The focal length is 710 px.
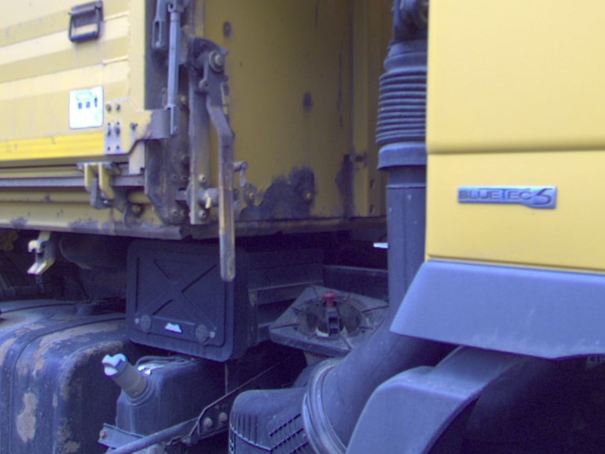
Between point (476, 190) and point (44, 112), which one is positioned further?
point (476, 190)

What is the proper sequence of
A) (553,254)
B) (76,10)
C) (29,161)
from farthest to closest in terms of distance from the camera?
1. (553,254)
2. (76,10)
3. (29,161)

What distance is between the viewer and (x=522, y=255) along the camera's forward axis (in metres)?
2.78

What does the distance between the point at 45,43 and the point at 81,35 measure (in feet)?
0.37

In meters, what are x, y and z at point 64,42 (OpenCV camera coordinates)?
(-0.68, -0.52, 1.97)

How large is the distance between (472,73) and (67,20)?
159 cm

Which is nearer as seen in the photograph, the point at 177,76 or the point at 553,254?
the point at 177,76

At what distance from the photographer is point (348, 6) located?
2131mm

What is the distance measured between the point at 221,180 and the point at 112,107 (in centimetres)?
52

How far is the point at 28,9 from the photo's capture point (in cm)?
152

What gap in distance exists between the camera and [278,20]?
6.24ft

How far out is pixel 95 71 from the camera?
1.93 meters

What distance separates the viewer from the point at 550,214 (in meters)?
2.76

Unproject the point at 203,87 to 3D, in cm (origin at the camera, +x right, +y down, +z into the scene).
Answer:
(-23, -31, 160)

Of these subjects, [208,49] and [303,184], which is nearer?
[208,49]

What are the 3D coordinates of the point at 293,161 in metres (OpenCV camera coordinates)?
(-0.03, -0.18, 1.95)

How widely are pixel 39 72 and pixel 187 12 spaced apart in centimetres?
48

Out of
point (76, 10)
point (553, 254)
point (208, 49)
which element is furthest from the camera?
point (553, 254)

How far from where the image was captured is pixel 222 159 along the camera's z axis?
5.32ft

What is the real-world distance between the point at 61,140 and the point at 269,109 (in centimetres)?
64

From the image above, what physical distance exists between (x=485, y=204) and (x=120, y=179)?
162cm

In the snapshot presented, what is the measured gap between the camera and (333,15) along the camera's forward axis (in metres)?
2.13

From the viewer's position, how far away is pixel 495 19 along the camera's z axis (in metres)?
1.32
